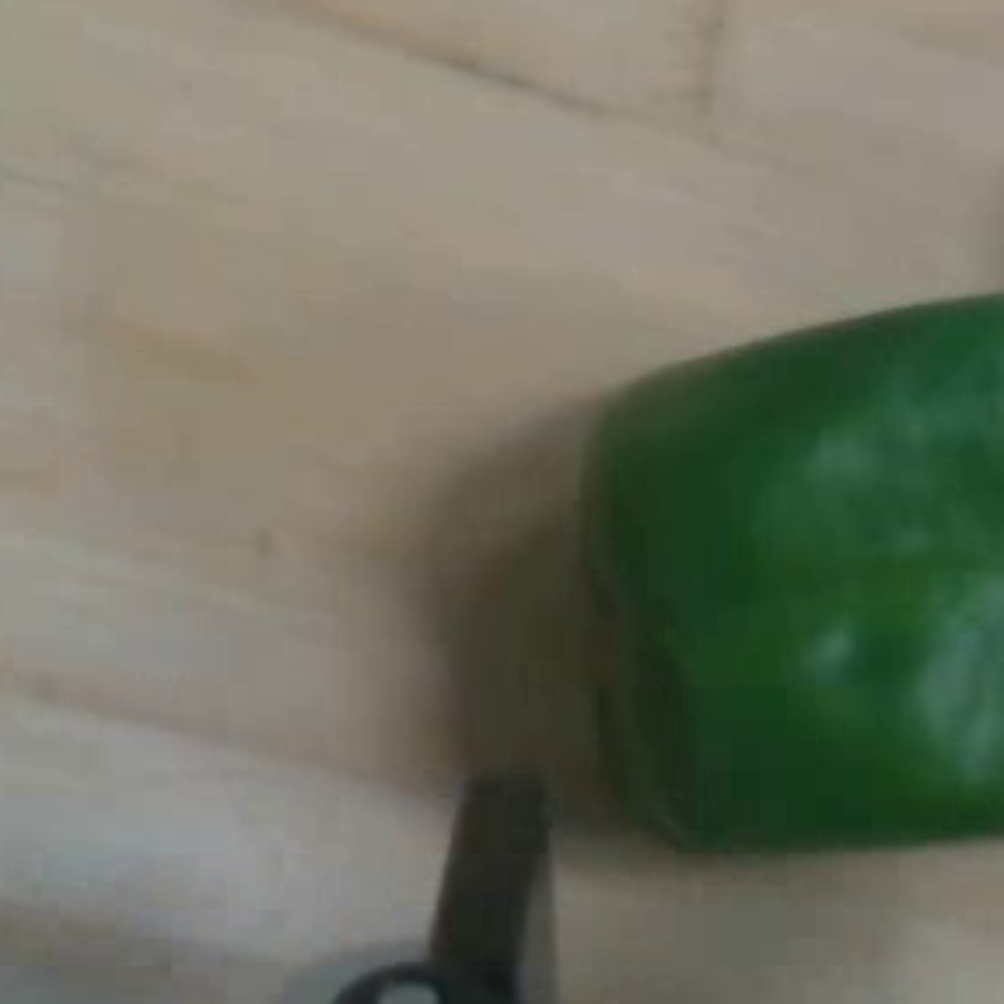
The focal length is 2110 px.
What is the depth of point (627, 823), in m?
0.27
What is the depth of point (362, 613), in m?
0.27
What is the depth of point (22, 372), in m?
0.26
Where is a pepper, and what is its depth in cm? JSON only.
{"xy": [942, 568], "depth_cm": 22.4}
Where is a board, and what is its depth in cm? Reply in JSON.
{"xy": [134, 103], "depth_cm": 27.1}
